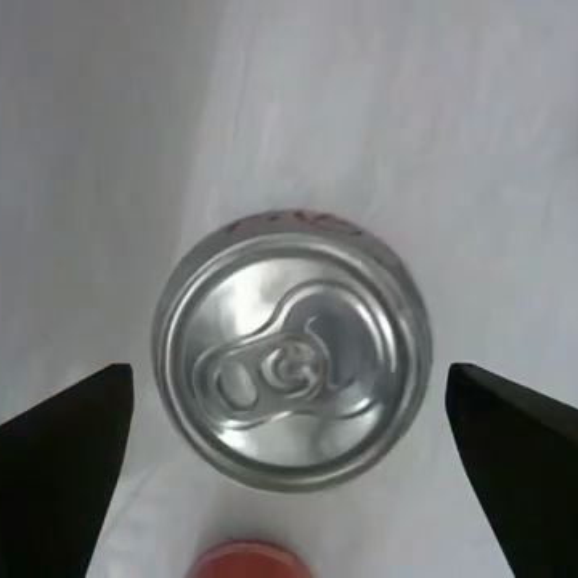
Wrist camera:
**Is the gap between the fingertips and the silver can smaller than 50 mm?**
No

